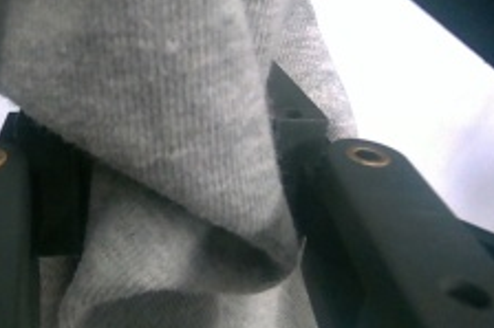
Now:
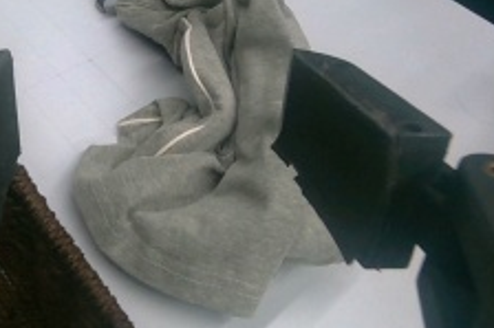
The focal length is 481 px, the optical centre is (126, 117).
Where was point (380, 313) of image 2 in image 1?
out of view
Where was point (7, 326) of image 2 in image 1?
out of view
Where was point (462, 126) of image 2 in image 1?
hidden
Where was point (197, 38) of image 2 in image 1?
hidden
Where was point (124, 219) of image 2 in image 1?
out of view
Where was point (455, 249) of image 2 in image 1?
on the gripper
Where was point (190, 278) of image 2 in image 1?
out of view
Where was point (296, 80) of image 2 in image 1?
on the gripper
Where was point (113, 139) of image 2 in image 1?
out of view
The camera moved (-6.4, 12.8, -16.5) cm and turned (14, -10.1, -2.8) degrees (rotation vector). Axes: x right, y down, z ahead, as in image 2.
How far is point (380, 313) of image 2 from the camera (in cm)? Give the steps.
In image 1: out of view, so can't triangulate
Estimated depth: about 28.8 cm
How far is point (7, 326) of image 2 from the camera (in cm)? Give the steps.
In image 1: out of view, so can't triangulate
Estimated depth: about 24.4 cm
